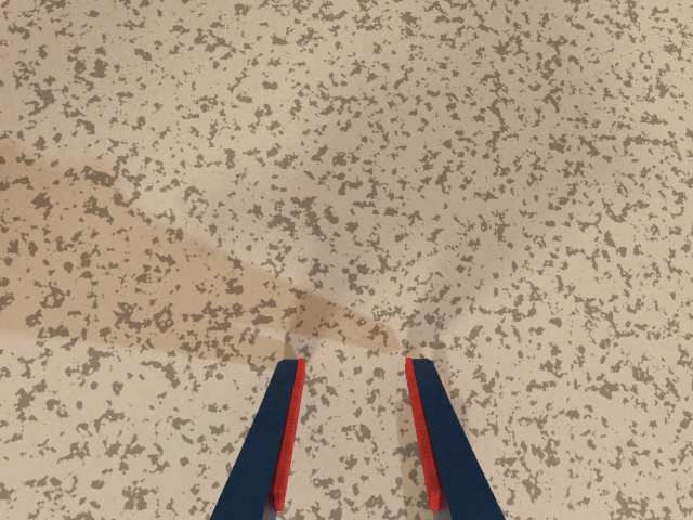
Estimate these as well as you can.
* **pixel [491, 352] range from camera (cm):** 12.1
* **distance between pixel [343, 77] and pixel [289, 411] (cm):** 9.8
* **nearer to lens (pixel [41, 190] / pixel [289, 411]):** pixel [289, 411]
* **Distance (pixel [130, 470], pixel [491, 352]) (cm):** 9.8
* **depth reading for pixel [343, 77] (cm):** 13.2
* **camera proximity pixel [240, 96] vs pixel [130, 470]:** pixel [130, 470]
